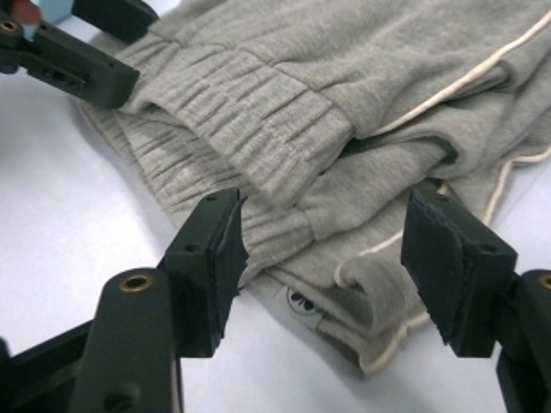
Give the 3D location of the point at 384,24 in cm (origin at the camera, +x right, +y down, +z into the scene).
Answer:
(4.5, -7.4, 14.9)

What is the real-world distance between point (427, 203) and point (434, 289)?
0.021 m

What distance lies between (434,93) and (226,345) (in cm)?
12.0

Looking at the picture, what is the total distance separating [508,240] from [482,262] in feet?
0.286

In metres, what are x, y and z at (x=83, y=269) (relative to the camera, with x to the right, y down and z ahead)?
(-0.084, 0.027, 0.166)

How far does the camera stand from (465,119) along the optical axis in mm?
128

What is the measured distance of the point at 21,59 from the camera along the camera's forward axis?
6.05 inches

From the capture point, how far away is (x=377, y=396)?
0.396ft

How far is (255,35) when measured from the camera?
0.157 meters

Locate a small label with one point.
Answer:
(300, 302)

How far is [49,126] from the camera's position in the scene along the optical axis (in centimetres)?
22.3

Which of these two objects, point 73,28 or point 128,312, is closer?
point 128,312

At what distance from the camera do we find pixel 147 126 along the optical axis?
16.6cm

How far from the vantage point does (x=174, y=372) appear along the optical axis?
0.054 m

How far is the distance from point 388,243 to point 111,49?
0.183 meters

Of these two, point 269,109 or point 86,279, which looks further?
point 86,279

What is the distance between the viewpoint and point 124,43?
8.23 inches

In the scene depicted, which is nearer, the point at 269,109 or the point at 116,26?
the point at 269,109
